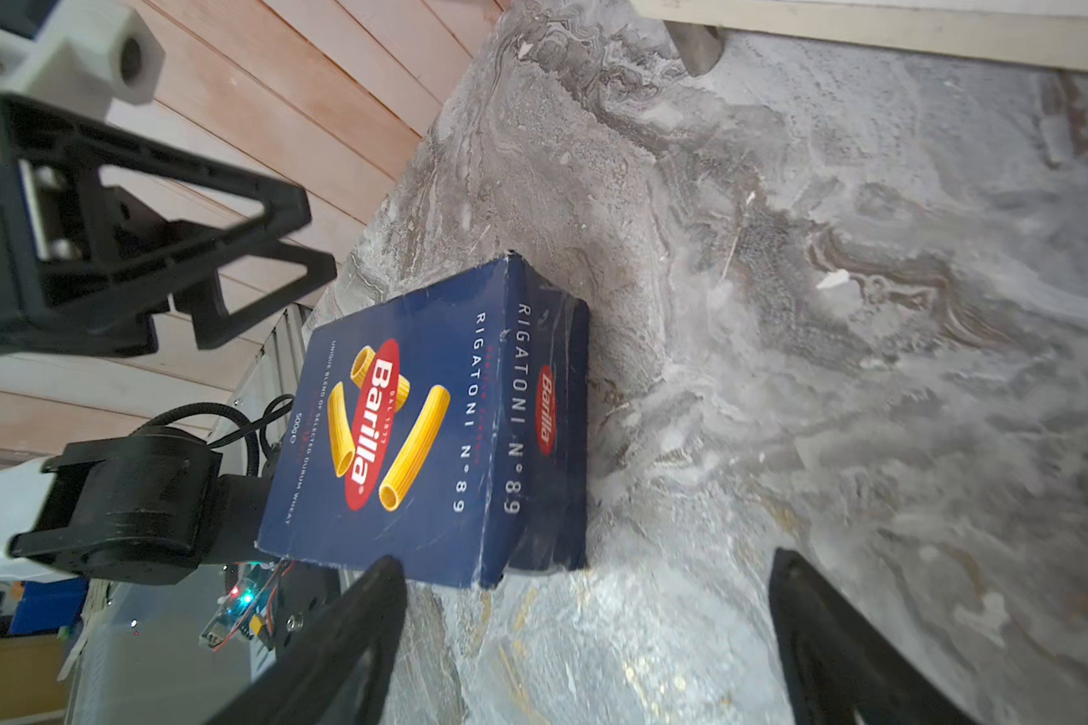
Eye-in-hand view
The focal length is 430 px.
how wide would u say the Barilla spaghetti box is 14.0 centimeters.
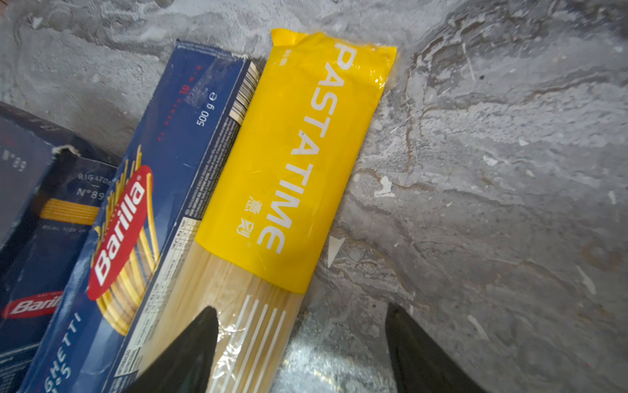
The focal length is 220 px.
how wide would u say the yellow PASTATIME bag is 7.7 centimeters.
